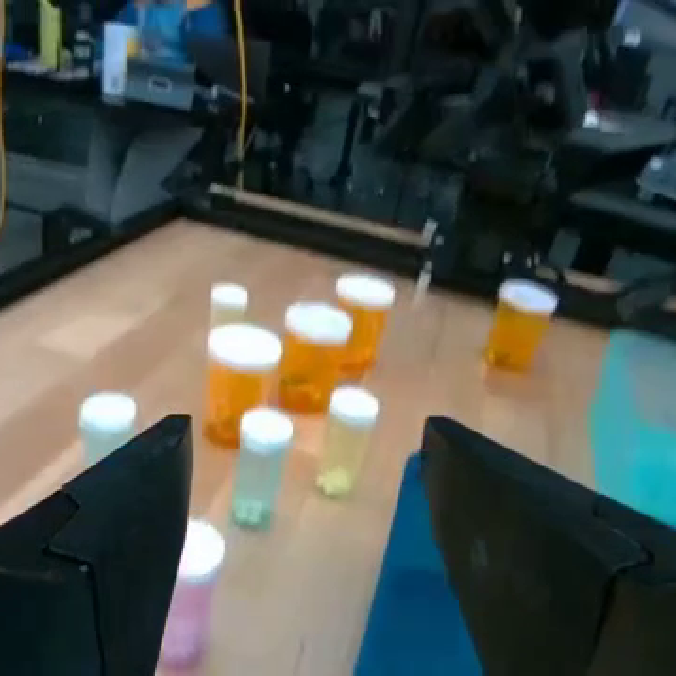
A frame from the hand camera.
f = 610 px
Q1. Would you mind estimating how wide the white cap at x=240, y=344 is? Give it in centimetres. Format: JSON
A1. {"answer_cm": 4.3}

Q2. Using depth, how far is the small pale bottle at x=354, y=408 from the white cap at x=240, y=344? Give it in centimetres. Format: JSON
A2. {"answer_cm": 7.9}

